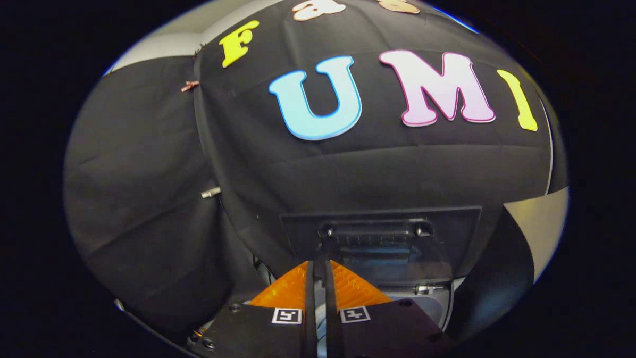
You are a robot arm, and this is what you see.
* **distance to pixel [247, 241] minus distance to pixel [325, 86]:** 37 centimetres.
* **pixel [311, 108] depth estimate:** 56 centimetres.
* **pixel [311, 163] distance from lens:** 62 centimetres.
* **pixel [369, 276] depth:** 29 centimetres.
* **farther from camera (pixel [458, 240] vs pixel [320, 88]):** Pixel [320, 88].
